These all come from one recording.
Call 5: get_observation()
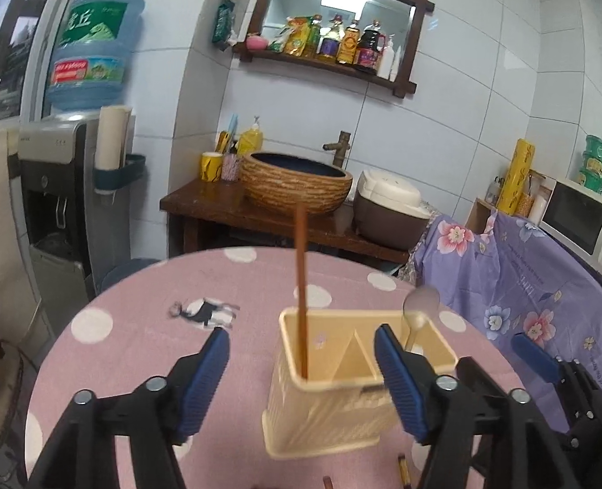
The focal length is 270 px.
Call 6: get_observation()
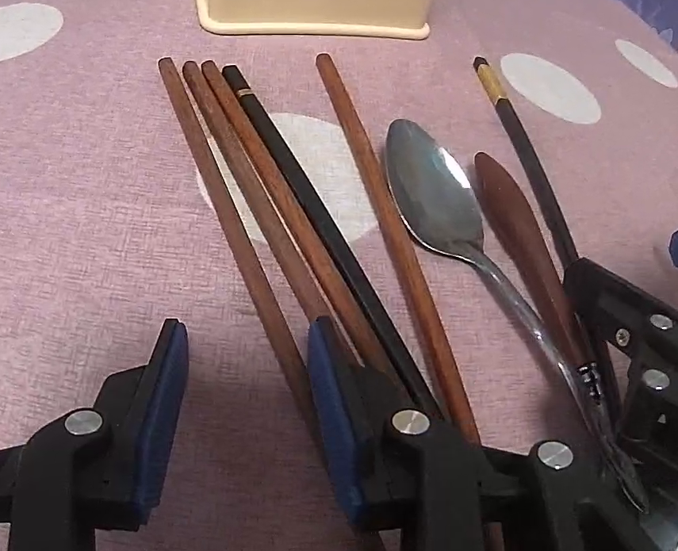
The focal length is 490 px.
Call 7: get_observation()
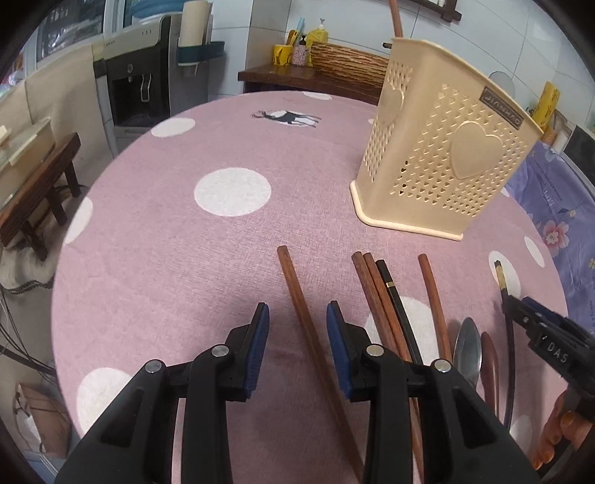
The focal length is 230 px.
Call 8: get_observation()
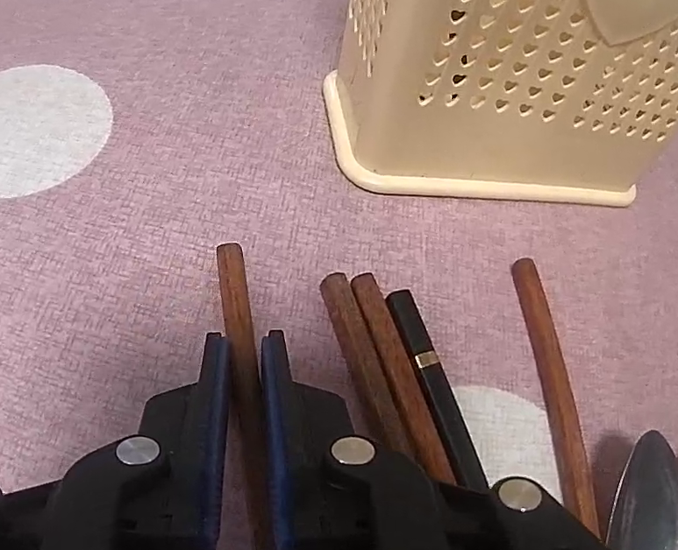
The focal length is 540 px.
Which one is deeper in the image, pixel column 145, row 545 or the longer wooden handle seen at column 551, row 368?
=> The longer wooden handle seen at column 551, row 368
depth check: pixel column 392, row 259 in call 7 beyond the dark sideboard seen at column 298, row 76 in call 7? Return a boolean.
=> False
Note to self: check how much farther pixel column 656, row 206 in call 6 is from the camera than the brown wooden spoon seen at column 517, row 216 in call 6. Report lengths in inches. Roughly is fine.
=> 2 inches
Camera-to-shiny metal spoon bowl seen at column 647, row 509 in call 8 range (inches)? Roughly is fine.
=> 5 inches
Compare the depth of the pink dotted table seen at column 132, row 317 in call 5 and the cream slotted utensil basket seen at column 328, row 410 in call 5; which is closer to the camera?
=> The cream slotted utensil basket
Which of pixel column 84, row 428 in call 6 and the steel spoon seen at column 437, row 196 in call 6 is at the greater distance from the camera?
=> The steel spoon seen at column 437, row 196 in call 6
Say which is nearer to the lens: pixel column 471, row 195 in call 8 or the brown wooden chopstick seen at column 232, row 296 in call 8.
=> The brown wooden chopstick seen at column 232, row 296 in call 8
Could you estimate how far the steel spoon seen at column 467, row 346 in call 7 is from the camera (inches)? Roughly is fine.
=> 5 inches
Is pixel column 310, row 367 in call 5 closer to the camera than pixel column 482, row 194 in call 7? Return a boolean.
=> False
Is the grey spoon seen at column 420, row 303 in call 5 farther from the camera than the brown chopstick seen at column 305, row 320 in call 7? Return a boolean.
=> True
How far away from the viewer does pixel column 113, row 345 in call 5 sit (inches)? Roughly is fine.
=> 11 inches
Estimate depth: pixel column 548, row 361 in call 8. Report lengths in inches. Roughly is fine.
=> 6 inches
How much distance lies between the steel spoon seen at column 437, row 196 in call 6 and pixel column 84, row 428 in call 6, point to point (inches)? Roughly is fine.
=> 5 inches
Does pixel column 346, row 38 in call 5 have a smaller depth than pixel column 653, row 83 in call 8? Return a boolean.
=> False
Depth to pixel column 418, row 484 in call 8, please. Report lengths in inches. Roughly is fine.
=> 3 inches
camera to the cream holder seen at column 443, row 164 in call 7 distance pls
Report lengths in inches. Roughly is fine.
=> 5 inches
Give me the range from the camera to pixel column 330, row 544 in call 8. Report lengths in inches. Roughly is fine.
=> 3 inches
